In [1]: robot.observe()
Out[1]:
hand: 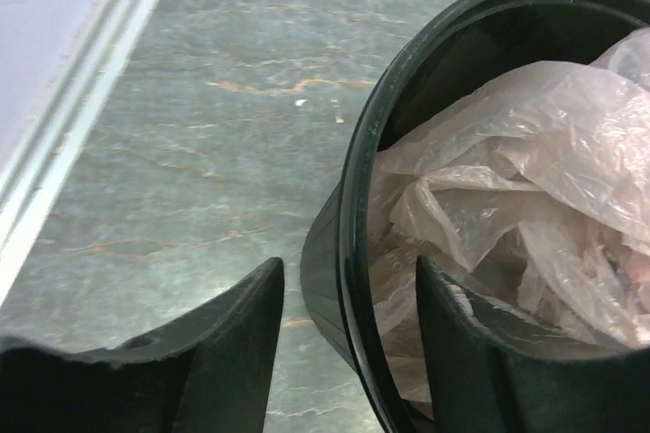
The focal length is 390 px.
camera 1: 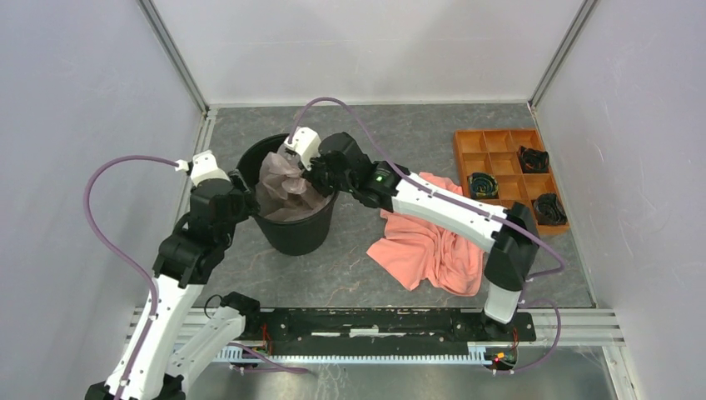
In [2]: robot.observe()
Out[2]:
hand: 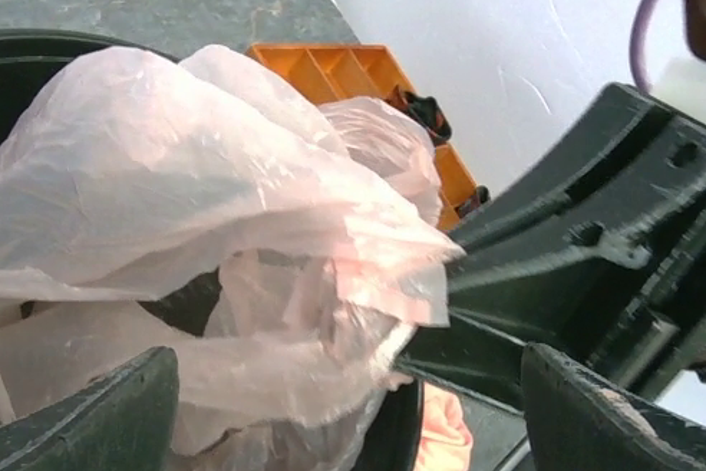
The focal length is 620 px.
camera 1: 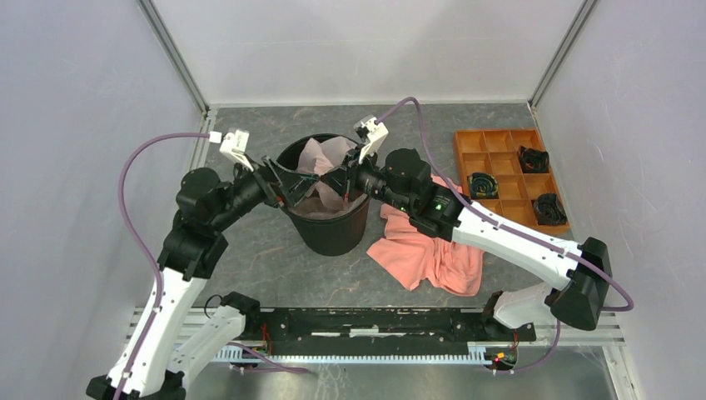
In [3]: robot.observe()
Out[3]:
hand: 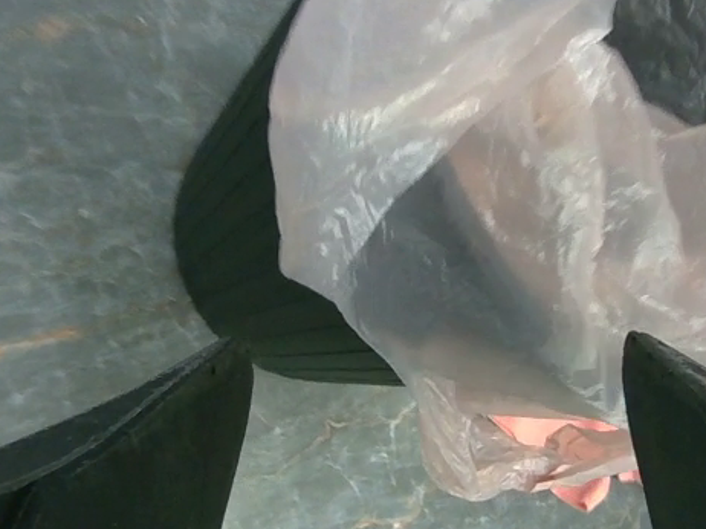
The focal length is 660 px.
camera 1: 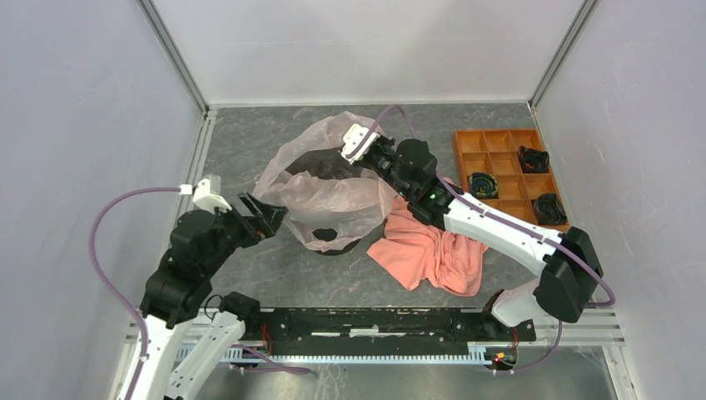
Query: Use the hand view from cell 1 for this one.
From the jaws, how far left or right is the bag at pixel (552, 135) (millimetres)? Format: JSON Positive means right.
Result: {"right_mm": 92}
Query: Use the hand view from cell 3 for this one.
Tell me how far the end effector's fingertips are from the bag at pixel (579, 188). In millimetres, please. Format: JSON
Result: {"answer_mm": 53}
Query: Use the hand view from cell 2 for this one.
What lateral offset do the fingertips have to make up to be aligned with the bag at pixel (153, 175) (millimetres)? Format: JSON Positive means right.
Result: {"right_mm": -52}
